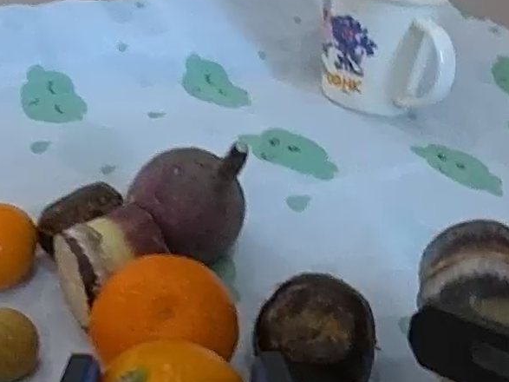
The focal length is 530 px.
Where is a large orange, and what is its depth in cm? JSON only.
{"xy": [162, 307], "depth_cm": 15.9}
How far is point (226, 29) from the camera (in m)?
0.41
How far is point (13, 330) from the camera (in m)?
0.17
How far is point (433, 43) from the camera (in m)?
0.31
